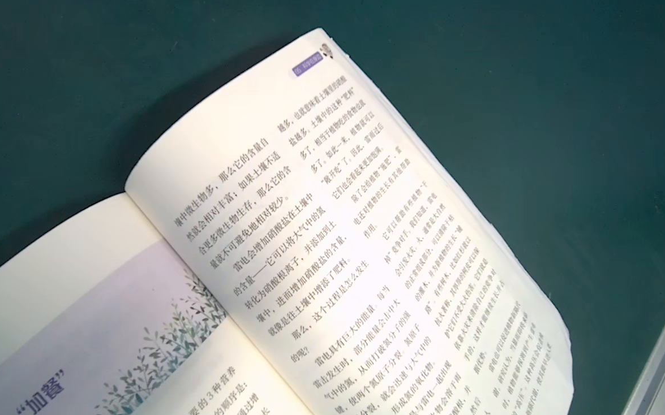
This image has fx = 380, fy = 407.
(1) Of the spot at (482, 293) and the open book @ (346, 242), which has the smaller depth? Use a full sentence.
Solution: In this photo, of the spot at (482, 293) and the open book @ (346, 242), the one closer to the camera is the open book @ (346, 242).
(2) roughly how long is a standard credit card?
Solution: about 8.6 cm
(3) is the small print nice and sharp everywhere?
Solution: no, some of it is blurry
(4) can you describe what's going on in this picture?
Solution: a book with chinese text lies open on a dark green surface, tilted at an angle. the right-hand page is mostly text, while the left-hand one has a pale purple area with leafy plant artwork. part of the book runs out of the frame.
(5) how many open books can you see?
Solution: just one
